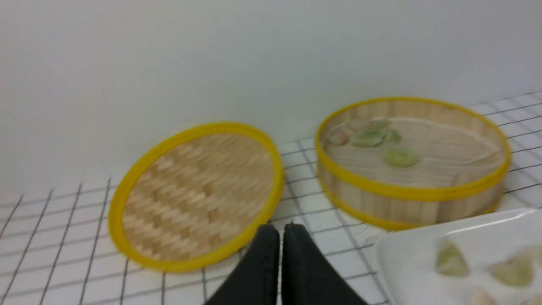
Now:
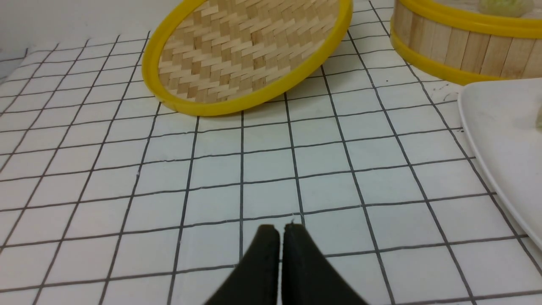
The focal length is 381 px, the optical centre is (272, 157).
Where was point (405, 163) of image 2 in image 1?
out of view
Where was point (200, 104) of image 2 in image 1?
[165, 262]
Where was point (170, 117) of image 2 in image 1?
[138, 275]
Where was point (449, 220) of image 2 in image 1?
out of view
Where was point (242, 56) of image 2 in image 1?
[198, 208]
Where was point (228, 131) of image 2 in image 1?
[192, 287]
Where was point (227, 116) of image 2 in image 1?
[189, 270]
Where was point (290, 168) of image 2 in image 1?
out of view
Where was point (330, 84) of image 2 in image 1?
hidden
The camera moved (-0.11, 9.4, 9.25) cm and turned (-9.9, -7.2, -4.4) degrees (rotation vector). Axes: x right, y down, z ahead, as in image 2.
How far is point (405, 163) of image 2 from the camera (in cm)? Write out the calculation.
In image 1: out of view, so can't triangulate
Depth ≈ 32.5 cm
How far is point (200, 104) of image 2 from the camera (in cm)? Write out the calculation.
In image 1: (165, 262)
Lens distortion: small
Corrected for the turn = (165, 262) rotated by (9.9, 7.2, 4.4) degrees = (213, 186)
Parallax in y = 186 - 104 = 82 px
Pixels from centre = 186 - 157 = 29 px
Depth = (focal length · move down - pixels from centre · move ahead) / parallax = (381 · 9.4 - 29 · 9.25) / 82 = (3581.4 - 268.25) / 82 = 3313.15 / 82 = 40.4 cm
